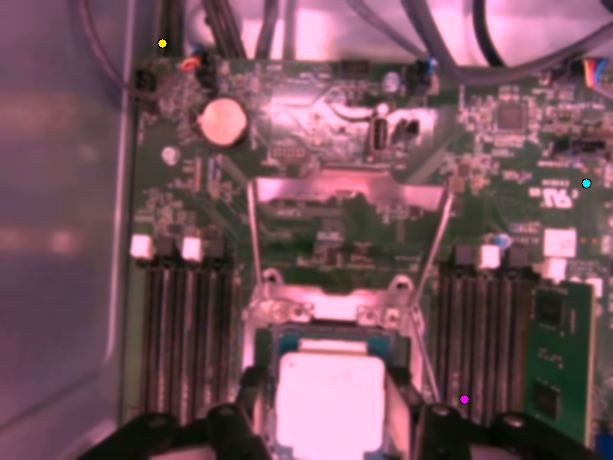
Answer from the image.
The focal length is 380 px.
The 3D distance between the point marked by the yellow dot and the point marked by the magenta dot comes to 21 cm.
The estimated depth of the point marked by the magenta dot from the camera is 16 cm.
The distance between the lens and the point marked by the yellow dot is 18 cm.
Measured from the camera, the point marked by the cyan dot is 16 cm away.
